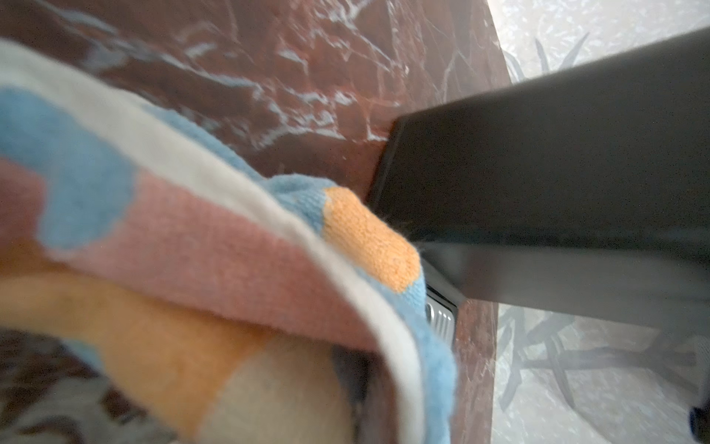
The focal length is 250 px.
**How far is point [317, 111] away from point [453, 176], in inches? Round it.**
3 inches

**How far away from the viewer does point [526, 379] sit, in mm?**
Estimated at 435 millimetres.

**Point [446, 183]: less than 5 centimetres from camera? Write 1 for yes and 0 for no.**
0

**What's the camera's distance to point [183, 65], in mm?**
Somewhere near 86 millimetres.

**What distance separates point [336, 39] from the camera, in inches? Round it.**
Depth: 5 inches.

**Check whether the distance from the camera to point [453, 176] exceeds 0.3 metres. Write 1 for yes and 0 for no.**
0

